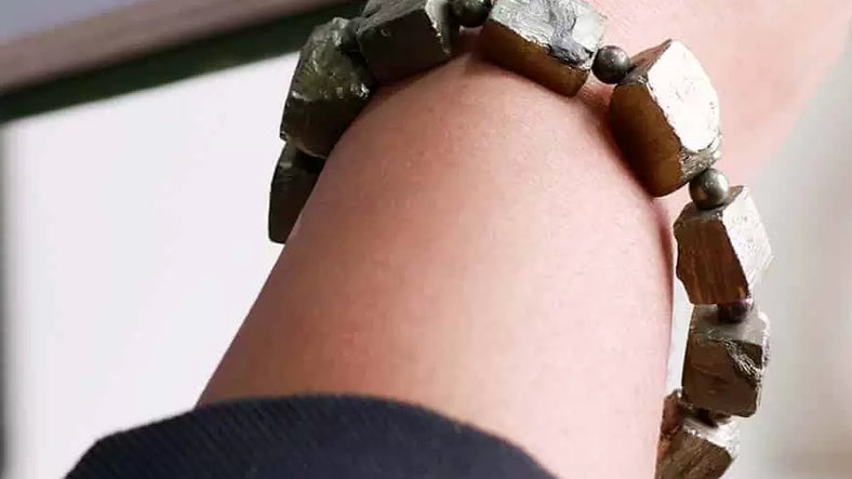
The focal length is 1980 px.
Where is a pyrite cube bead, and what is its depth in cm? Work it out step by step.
Position in the image: (667, 118)
Edges: (663, 44), (669, 194)
Size in pixels = √((669 − 663)² + (194 − 44)²) = 150 px
True size ≈ 2.0 cm
Distance from the camera = focal length × true size / size in pixels = 1980 × 2.0 / 150 = 26.4 cm
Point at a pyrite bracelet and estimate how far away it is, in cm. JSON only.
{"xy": [641, 131], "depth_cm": 27.0}
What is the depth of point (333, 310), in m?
0.240
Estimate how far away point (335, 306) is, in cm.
24.1
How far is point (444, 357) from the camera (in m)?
0.236
